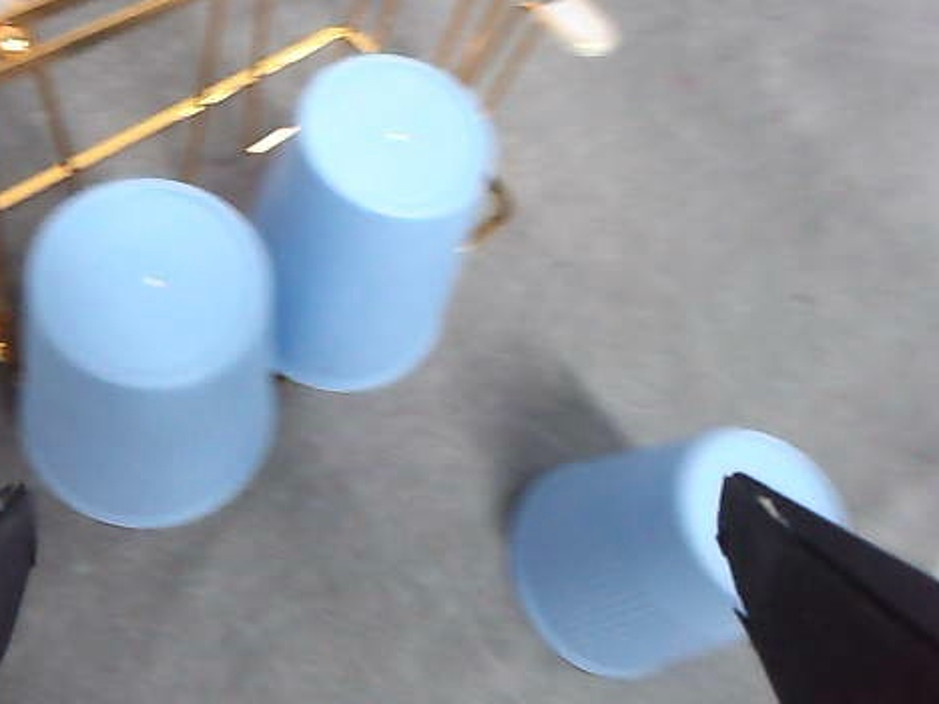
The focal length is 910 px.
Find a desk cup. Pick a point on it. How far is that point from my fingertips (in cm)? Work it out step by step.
Where the fingertips would meet: at (387, 506), depth ≈ 12.3 cm
Desk cup: at (657, 558), depth ≈ 29.0 cm
Ahead = object depth - fingertip depth = 29.0 - 12.3 = 16.7 cm
Right of the fingertips ≈ 8.7 cm
Down from the fingertips ≈ 5.7 cm
Total distance = √(ahead² + right² + down²) = √(16.7² + 8.7² + 5.7²) = 19.7 cm
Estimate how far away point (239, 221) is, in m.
0.237
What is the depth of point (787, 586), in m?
0.104
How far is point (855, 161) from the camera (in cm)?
51.9
